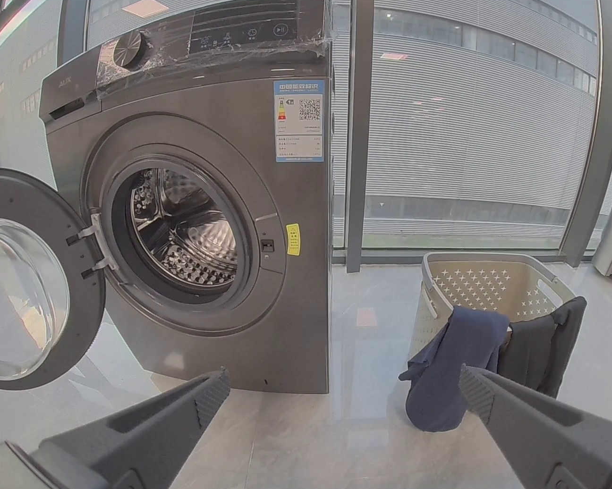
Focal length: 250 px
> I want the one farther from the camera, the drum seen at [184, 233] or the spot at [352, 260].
The spot at [352, 260] is farther.
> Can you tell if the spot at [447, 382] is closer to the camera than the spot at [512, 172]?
yes
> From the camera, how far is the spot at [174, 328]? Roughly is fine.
Approximately 53 centimetres.
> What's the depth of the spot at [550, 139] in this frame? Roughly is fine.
Estimated at 88 centimetres.
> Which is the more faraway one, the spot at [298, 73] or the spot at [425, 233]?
The spot at [425, 233] is further.
